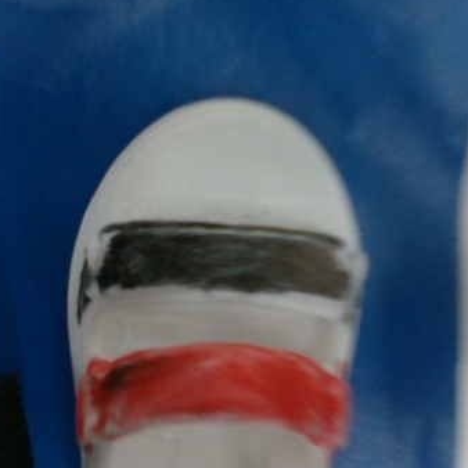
In which lateral direction, left or right, does the shoe at (216,324) sit relative to the gripper?
Left
How far ahead along the tool axis is the shoe at (216,324) from the TCP?
0.7 centimetres
How far above or below the gripper's pointing line does the shoe at (216,324) sit in the in-hand camera?
1.5 centimetres up
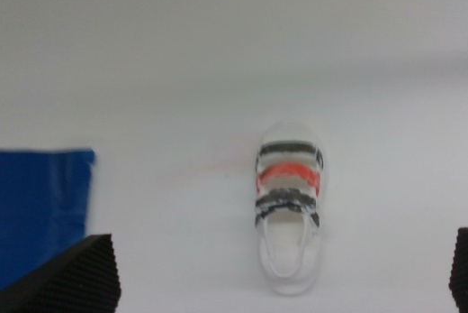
How far ahead along the tool axis is the shoe at (288,207) from the TCP?
15.4 centimetres
